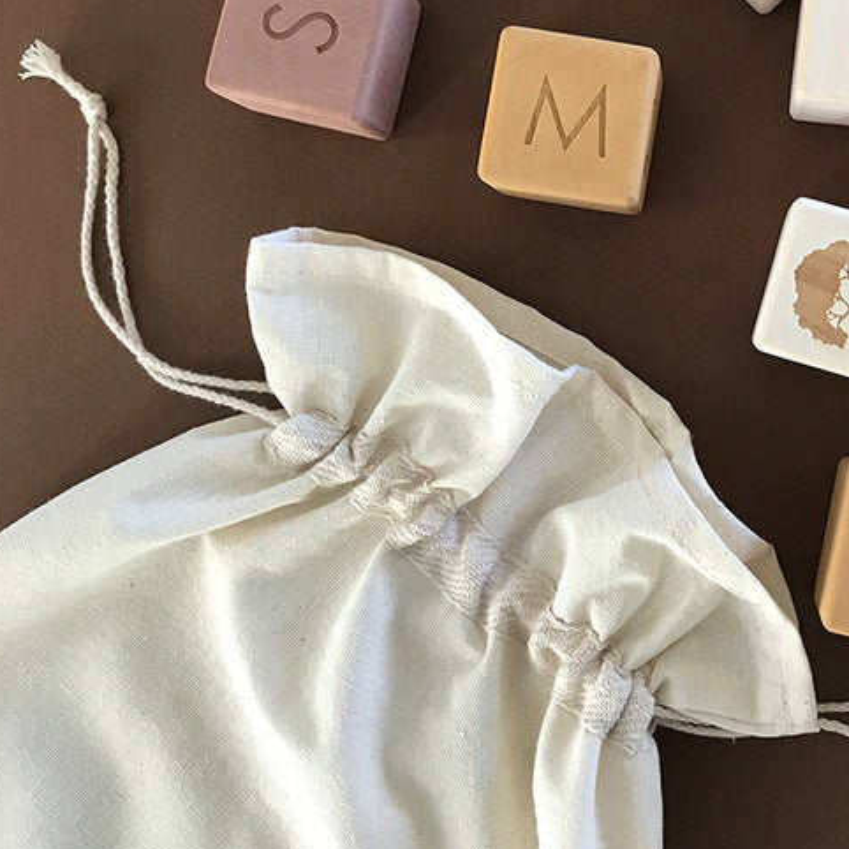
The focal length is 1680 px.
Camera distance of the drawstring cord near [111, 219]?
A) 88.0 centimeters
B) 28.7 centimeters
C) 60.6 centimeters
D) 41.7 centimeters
D) 41.7 centimeters
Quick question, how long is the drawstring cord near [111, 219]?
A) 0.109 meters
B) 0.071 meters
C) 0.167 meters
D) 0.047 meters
A) 0.109 meters
